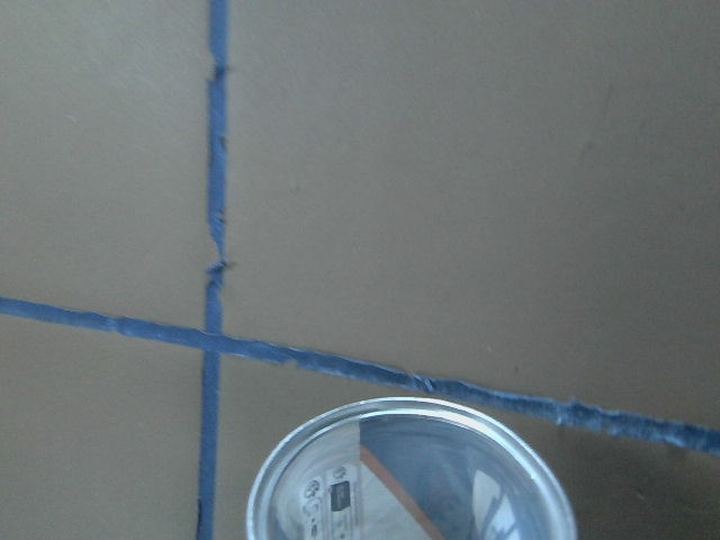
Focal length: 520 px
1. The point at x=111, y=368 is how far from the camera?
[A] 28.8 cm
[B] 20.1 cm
A
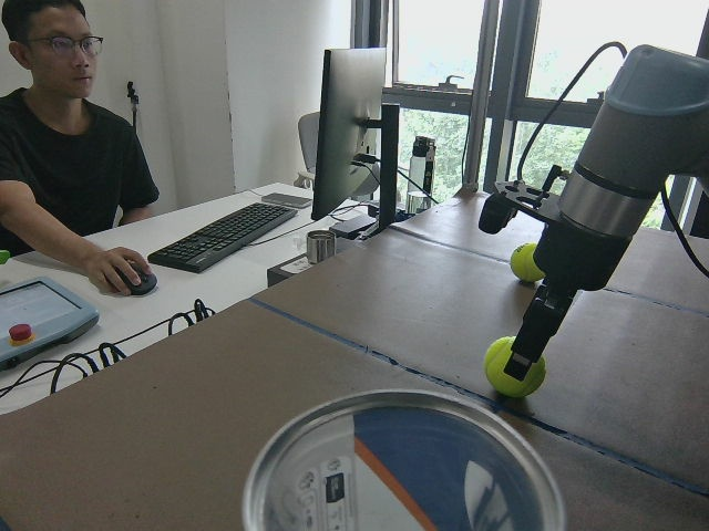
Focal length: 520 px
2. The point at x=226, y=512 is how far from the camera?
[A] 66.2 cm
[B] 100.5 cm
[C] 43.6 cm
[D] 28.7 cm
C
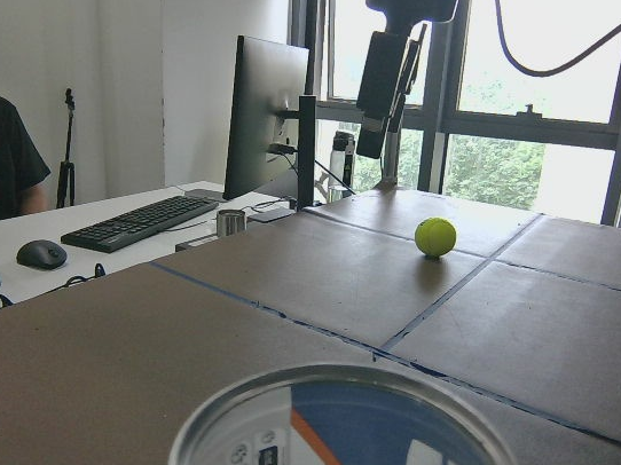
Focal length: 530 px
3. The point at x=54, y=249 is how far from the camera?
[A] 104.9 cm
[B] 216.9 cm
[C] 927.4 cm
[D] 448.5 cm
A
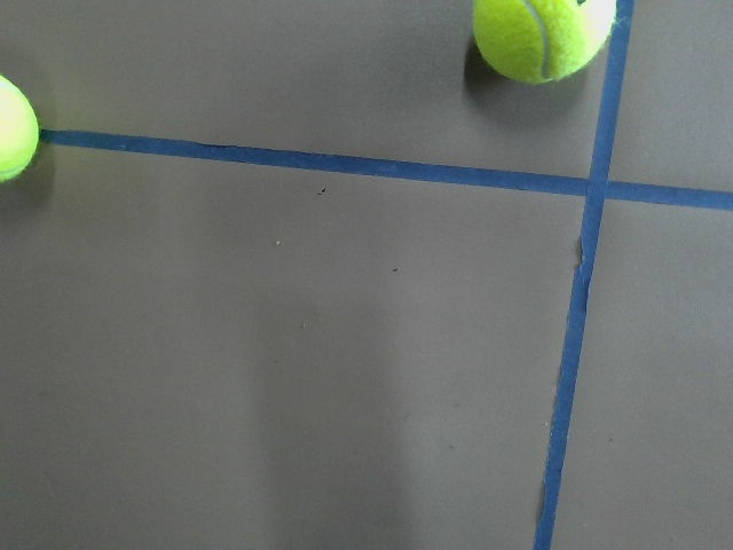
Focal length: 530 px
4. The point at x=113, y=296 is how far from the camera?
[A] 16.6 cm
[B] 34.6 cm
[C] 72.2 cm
B
